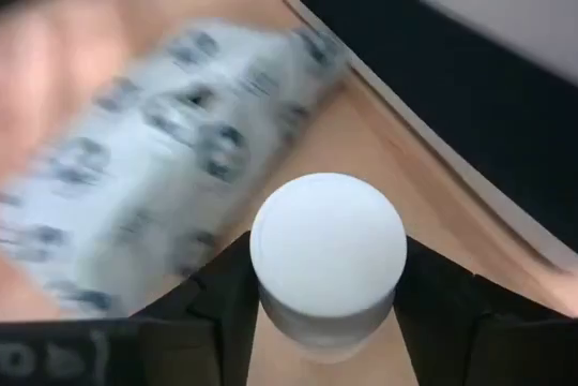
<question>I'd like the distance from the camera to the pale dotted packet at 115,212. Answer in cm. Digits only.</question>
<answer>14.0</answer>
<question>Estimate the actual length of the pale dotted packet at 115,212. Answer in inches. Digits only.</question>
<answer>6.9</answer>
